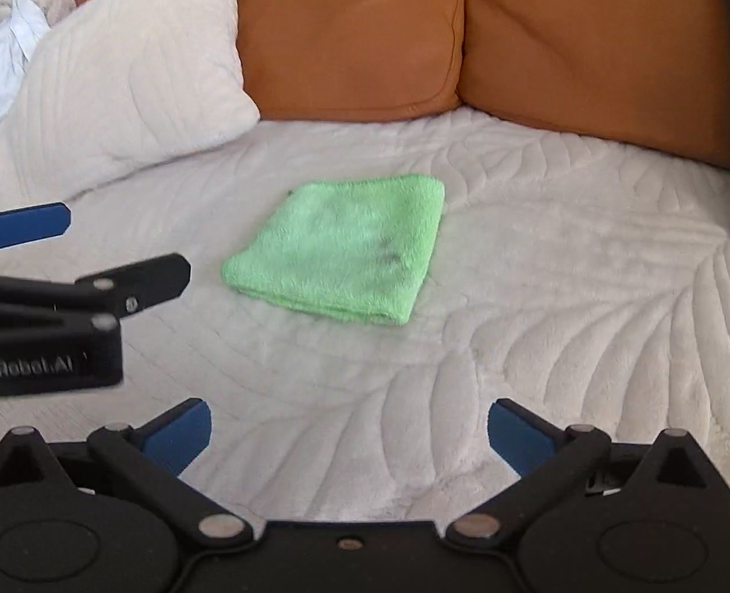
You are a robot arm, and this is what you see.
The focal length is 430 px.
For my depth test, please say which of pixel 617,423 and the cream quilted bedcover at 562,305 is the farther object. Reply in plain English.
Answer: Of the pair pixel 617,423 and the cream quilted bedcover at 562,305, the one farther out is the cream quilted bedcover at 562,305.
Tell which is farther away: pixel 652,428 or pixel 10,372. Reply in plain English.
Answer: Checking pixel 652,428 against pixel 10,372, the farther from the camera turns out to be pixel 652,428.
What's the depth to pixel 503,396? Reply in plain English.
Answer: Seen from the camera, pixel 503,396 lies at a depth of 21.1 cm.
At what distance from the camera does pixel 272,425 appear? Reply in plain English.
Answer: Pixel 272,425 sits 21.7 cm from the camera.
